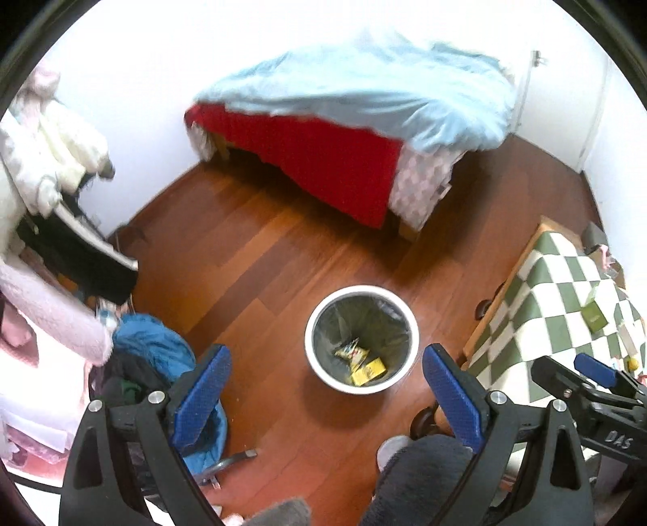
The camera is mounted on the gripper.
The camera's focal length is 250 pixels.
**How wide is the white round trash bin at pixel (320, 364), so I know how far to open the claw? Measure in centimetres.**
25.3

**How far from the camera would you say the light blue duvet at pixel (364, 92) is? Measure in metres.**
0.572

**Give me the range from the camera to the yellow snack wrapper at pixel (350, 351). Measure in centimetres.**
73.9

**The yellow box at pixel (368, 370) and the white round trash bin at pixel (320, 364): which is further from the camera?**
yellow box

